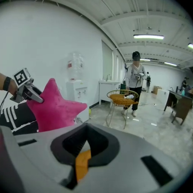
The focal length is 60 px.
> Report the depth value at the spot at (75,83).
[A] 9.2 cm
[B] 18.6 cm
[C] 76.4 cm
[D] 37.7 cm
[C] 76.4 cm
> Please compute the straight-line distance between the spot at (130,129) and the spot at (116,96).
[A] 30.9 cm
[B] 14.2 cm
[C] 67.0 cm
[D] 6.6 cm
[C] 67.0 cm
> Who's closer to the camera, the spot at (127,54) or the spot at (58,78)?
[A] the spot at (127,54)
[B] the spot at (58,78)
[B] the spot at (58,78)
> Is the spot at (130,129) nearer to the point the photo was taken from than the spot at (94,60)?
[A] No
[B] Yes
[B] Yes
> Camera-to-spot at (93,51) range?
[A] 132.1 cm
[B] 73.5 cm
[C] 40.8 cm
[A] 132.1 cm
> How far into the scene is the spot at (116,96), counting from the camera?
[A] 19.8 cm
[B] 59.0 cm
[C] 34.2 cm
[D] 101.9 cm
[D] 101.9 cm
